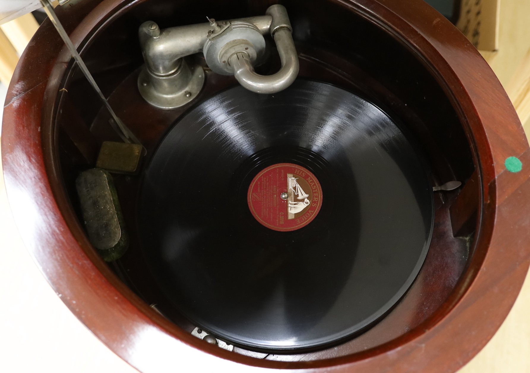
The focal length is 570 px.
the spot at (337, 259) depth from viewpoint:
552mm
the his master's voice label @ (284, 197) to the 78 rpm shellac record @ (285, 215) straight line:
20mm
camera depth of the his master's voice label @ (284, 197):
594mm
